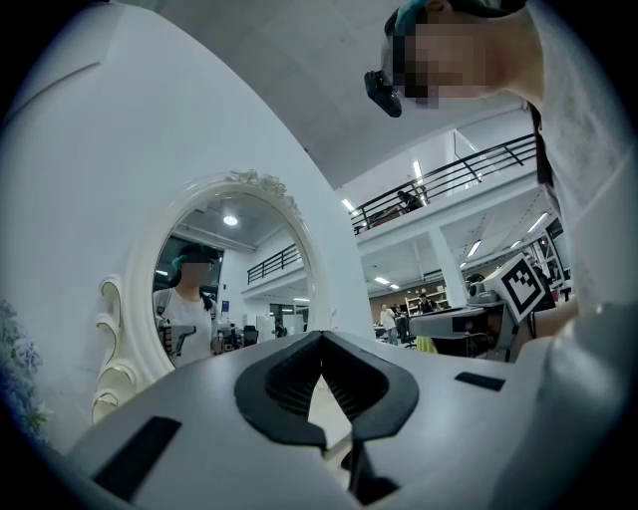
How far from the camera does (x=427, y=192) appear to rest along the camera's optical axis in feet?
9.706

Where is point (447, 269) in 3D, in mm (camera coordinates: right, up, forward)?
(2212, -231, 2122)

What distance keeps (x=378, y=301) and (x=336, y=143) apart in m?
6.293

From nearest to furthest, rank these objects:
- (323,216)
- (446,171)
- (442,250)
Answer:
(323,216)
(442,250)
(446,171)

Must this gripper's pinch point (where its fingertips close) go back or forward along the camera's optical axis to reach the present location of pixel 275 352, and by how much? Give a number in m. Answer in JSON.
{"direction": "back", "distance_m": 0.034}

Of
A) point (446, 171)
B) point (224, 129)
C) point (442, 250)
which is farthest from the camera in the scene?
point (446, 171)

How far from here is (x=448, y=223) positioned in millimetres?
2217

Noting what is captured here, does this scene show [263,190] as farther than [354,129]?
No

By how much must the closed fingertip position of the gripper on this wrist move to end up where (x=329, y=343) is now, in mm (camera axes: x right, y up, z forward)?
(0, -6, -16)

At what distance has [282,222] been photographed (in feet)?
1.816

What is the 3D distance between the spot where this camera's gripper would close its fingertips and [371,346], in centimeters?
3.8

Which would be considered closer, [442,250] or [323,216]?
[323,216]

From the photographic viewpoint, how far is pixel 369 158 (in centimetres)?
369.8

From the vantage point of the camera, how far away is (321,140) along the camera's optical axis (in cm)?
343.2

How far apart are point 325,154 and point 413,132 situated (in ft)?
8.147

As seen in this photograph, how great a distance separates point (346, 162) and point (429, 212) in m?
2.699

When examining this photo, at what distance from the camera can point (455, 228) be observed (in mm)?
2385

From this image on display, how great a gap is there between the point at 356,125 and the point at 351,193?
2100 millimetres

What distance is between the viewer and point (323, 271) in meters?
0.568

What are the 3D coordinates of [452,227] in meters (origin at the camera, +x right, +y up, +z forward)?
(2.611, 0.556, 2.348)

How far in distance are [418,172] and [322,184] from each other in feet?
15.473

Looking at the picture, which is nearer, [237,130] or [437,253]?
[237,130]

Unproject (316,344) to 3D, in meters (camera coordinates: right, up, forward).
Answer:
(-0.001, -0.062, 0.097)

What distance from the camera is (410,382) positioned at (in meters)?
0.045

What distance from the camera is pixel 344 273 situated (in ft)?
2.532

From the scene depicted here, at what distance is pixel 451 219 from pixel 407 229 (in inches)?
33.26

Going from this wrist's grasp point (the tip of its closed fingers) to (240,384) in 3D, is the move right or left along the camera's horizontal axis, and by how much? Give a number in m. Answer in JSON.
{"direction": "left", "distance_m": 0.039}
